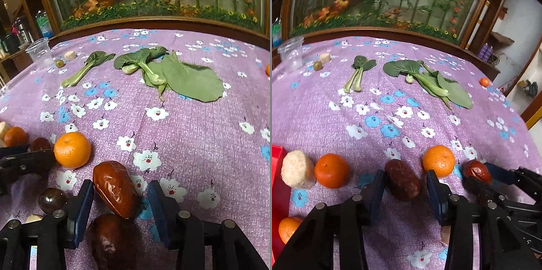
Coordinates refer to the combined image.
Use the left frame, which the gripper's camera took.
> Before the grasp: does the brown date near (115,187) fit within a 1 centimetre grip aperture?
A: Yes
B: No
B
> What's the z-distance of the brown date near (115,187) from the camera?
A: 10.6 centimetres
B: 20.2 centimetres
A
